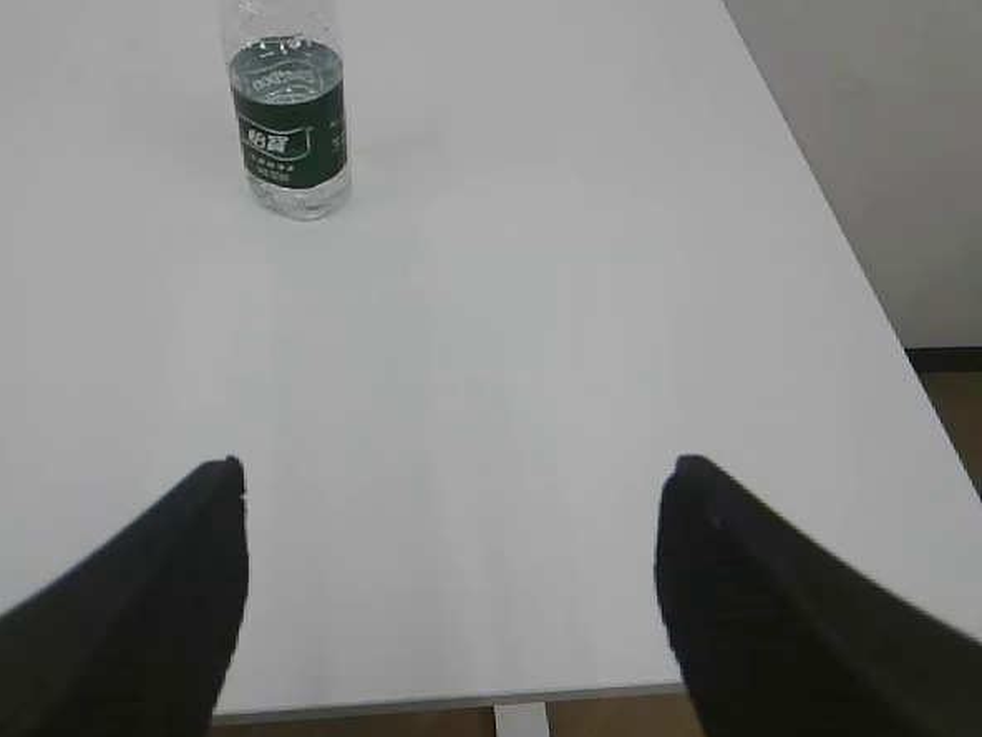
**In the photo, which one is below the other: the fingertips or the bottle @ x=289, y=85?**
the fingertips

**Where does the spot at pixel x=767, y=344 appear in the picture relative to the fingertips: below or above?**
above

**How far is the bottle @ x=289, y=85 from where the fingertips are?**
roughly 325 mm

